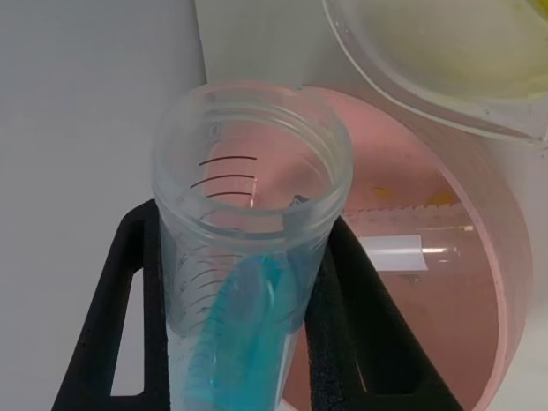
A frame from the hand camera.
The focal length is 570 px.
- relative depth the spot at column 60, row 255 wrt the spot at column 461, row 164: 10.7 cm.
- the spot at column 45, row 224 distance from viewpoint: 28.3 cm.
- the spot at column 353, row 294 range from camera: 10.3 cm.
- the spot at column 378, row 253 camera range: 24.0 cm.
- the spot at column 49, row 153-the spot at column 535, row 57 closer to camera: The spot at column 535, row 57.
